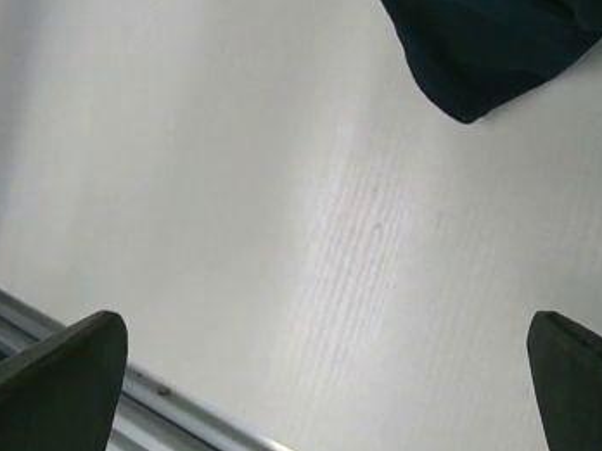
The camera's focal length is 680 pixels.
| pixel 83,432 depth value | 0.12 meters |
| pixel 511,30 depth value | 0.25 meters |
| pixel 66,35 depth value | 0.47 meters |
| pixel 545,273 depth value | 0.28 meters |
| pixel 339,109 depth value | 0.34 meters |
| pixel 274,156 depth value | 0.37 meters |
